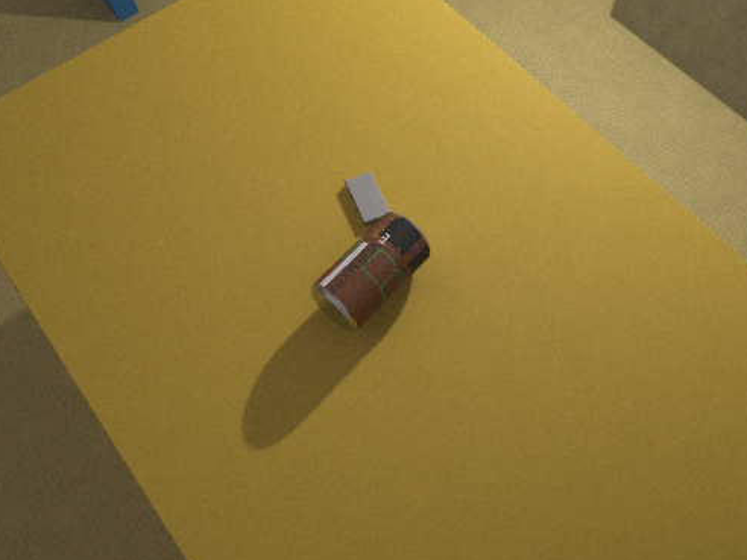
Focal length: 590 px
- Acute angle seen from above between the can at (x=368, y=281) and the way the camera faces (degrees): 43
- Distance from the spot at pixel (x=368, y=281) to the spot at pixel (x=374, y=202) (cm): 13.6
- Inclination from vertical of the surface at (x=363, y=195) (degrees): 89
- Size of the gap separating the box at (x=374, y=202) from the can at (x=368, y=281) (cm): 2.2
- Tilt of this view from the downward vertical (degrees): 25
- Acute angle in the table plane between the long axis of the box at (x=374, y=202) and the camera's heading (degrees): 21
